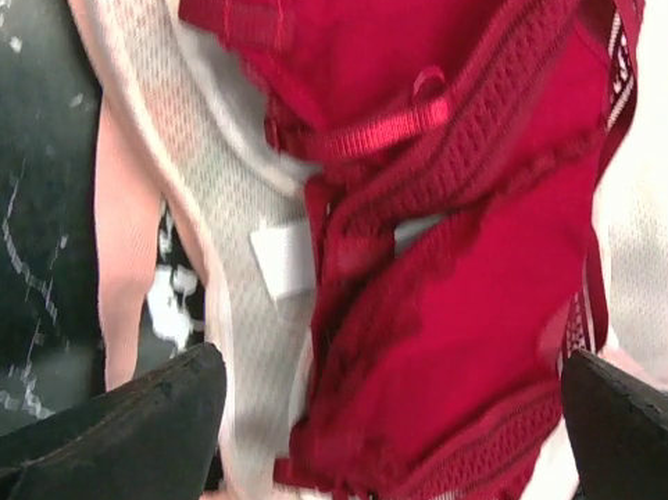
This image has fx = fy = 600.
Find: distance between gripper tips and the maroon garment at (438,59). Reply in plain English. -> Something like 0.079 meters.
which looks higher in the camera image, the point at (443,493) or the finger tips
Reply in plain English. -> In the camera image, the finger tips appear higher than the point at (443,493).
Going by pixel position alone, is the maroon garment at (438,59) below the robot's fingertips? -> No.
